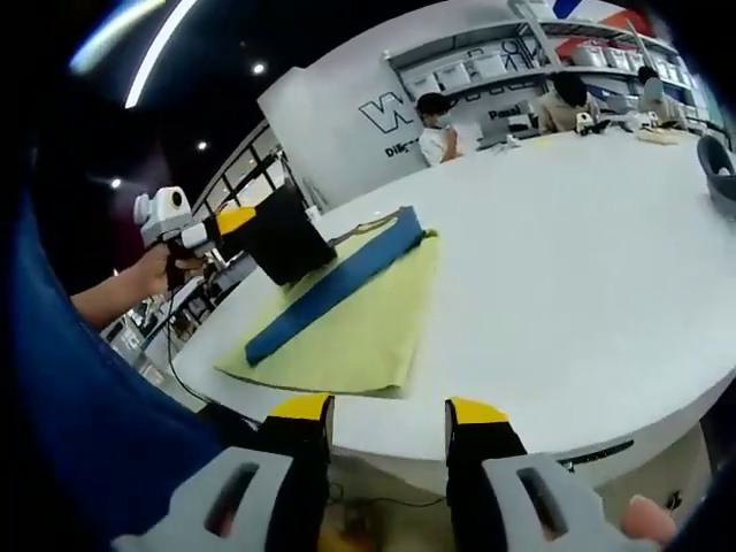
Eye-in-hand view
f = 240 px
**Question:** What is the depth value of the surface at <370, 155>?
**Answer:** 267.6 cm

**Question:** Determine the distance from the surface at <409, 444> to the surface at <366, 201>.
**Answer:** 102.7 cm

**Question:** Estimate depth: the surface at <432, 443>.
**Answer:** 11.3 cm

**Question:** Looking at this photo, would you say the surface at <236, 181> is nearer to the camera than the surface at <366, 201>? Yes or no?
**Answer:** no

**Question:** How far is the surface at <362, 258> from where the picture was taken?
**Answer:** 39.9 cm

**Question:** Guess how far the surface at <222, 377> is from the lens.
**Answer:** 29.5 cm

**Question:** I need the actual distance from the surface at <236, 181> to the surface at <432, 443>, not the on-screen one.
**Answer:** 509.4 cm

